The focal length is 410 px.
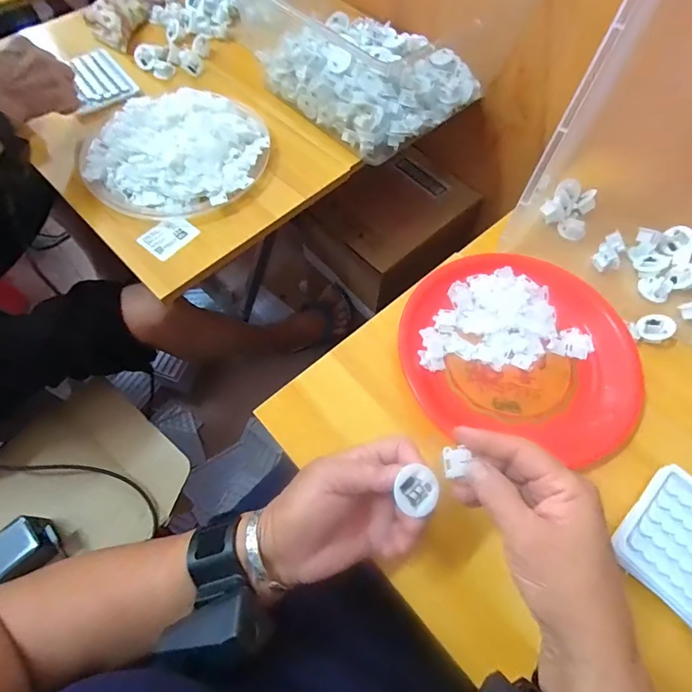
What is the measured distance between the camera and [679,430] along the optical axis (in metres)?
0.41

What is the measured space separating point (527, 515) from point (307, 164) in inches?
21.36

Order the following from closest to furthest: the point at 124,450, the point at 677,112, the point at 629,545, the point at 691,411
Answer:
1. the point at 629,545
2. the point at 691,411
3. the point at 677,112
4. the point at 124,450

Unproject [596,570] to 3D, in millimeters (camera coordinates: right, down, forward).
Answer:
(135, 121, 221)

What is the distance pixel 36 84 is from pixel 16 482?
51.0cm

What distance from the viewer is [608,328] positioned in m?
0.43

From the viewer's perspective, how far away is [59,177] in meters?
0.62

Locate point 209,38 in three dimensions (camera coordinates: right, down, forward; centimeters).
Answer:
(-22.2, -50.0, 66.9)

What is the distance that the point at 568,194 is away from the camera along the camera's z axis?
51.3cm

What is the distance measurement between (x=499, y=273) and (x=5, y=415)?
678 millimetres

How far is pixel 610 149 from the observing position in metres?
0.52

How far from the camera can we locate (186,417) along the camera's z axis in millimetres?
898

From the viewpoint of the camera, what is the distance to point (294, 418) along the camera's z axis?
40.1 centimetres

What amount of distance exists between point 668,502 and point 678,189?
380 millimetres

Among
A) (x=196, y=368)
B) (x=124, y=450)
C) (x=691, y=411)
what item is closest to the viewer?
(x=691, y=411)

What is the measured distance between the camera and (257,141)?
0.54m

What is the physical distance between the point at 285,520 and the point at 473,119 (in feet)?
2.42

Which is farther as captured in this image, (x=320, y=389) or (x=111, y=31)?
(x=111, y=31)

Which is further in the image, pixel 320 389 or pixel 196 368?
pixel 196 368

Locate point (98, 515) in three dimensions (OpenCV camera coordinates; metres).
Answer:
(-0.333, 0.228, 0.554)

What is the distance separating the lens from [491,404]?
406mm

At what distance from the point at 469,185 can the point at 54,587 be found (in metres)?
0.82

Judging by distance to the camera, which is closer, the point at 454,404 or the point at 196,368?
the point at 454,404
